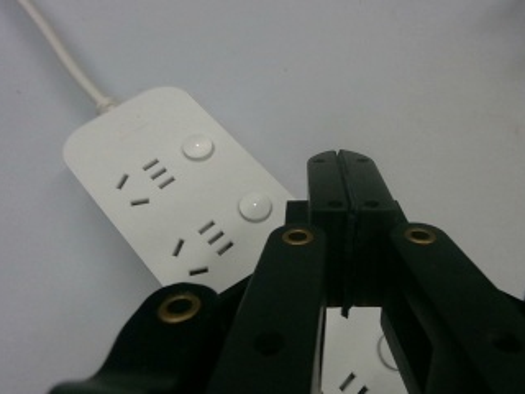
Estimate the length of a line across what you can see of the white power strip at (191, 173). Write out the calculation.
Actual span ≈ 6.6 cm
Edge pixels: (126, 239), (228, 136)
Apparent span = √((228 - 126)² + (239 - 136)²) = 145 px
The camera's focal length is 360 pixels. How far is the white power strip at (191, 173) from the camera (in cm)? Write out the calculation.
Depth = focal length × actual span / apparent span = 360 × 6.6 / 145 = 16.4 cm
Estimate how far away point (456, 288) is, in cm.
6.2
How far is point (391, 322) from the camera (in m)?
0.08
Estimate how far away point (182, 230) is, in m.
0.15
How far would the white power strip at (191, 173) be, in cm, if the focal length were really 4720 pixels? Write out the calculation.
Depth = focal length × actual span / apparent span = 4720 × 6.6 / 145 = 214.8 cm
